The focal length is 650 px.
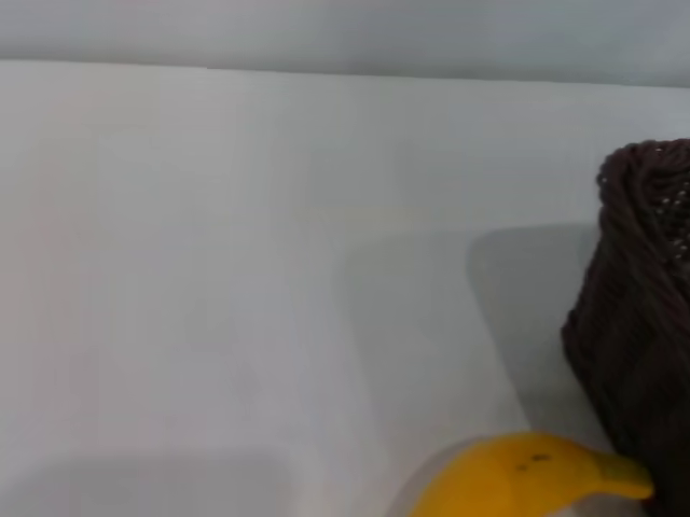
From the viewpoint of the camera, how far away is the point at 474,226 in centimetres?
37.8

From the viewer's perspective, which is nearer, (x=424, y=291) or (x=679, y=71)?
(x=424, y=291)

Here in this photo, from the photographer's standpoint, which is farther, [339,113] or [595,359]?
[339,113]

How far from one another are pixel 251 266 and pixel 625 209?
6.77 inches

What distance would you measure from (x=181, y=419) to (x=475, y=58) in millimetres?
336

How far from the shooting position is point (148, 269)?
0.313 meters

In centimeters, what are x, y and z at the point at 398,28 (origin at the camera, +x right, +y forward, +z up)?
(4.0, 44.2, 15.6)

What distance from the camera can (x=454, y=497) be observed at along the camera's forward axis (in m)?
0.239

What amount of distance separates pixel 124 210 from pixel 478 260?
189mm

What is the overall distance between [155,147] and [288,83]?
10.5 centimetres

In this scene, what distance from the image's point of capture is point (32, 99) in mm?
367

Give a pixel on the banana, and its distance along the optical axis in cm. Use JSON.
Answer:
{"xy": [523, 478], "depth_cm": 24.6}

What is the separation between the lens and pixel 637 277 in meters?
0.239

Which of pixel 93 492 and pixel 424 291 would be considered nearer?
pixel 93 492

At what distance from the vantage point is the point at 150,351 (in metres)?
0.288

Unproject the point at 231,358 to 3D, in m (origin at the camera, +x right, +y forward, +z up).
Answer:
(-0.048, 0.294, -0.043)

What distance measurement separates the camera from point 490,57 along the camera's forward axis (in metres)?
0.477

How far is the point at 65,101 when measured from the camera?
37.1 cm
